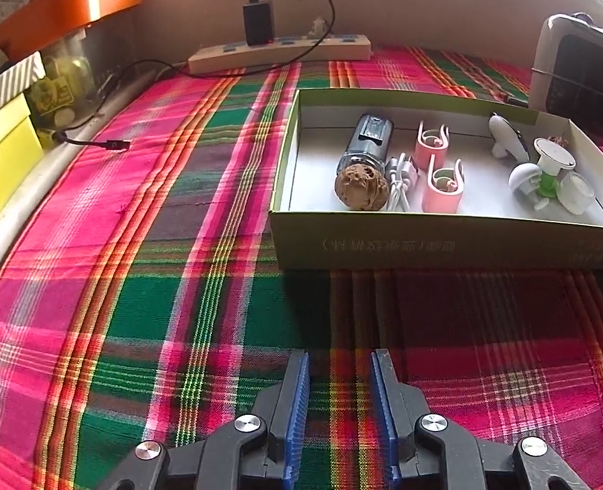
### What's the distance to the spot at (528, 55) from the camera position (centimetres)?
43.6 cm

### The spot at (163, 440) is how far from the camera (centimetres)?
10.8 cm

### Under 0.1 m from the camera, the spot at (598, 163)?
no

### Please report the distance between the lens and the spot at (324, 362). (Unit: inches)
5.0 in

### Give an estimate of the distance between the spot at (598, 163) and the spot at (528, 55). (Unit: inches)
17.1 in

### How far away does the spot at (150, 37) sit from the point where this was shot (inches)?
18.1 in

